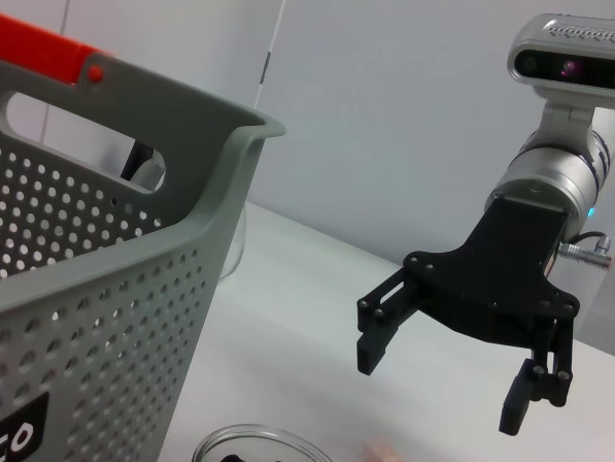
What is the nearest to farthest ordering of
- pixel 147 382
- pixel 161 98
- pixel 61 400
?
pixel 61 400, pixel 147 382, pixel 161 98

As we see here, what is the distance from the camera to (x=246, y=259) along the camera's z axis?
0.669m

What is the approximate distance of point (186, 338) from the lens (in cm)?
28.5

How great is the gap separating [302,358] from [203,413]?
0.124m

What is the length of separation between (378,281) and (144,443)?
479 mm

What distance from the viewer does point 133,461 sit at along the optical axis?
0.280 metres

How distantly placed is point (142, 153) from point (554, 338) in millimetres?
406

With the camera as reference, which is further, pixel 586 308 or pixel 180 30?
pixel 586 308

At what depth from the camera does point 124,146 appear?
63.1cm

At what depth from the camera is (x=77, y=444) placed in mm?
216

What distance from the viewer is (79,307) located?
0.184 meters

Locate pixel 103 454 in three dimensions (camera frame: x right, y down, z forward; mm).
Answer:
(-78, 85, 240)

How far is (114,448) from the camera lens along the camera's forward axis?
0.820 ft

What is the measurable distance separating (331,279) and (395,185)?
0.662 ft

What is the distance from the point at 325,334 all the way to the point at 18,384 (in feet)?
1.311

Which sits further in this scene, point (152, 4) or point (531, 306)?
point (152, 4)

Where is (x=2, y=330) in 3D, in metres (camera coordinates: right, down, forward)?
(-0.075, 0.024, 0.154)

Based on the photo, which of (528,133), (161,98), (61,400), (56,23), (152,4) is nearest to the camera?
(61,400)

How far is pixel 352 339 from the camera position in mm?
561

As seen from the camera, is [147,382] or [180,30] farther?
[180,30]

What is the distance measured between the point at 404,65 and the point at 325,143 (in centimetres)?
14.2

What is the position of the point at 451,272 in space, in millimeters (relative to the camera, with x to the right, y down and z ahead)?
(82, 24, 360)

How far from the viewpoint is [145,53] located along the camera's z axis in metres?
0.604
